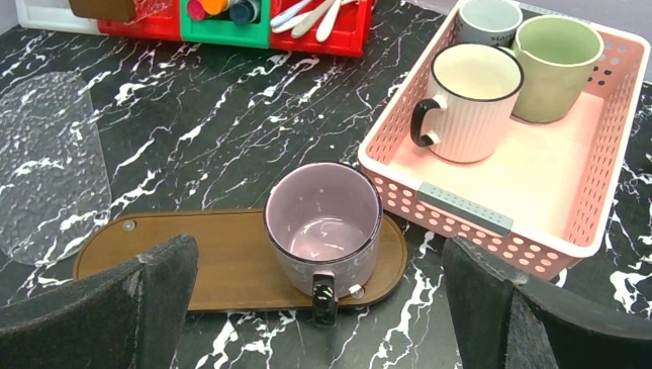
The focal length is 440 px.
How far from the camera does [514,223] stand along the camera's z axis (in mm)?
343

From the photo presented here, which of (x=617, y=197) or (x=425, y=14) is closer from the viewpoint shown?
(x=617, y=197)

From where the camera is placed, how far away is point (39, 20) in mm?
620

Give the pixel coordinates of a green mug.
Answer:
(553, 63)

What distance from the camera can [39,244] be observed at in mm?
457

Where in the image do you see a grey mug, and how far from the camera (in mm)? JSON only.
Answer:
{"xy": [488, 17], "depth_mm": 483}

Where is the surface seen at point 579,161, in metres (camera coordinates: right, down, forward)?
(0.278, -0.025, 0.469)

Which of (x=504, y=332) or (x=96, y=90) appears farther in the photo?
(x=96, y=90)

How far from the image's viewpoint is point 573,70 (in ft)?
1.410

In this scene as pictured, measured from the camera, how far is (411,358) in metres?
0.370

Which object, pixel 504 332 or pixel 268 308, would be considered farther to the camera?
pixel 268 308

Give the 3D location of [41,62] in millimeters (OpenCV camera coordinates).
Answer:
(-396, -170, 622)

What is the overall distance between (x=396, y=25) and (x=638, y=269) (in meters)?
0.425

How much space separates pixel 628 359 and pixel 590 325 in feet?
0.054

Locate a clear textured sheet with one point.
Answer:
(49, 164)

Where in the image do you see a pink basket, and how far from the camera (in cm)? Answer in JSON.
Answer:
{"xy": [507, 220], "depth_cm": 34.4}

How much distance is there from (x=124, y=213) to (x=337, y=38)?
0.321 metres

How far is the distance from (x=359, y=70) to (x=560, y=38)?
237 mm

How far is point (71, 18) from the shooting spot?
60.9cm

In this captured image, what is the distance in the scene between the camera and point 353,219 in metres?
0.391

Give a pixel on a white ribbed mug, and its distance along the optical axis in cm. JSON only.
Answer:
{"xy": [471, 99], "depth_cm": 39.8}

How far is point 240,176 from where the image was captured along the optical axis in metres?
0.491

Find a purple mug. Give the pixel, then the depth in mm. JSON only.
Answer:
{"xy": [322, 225], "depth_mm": 407}
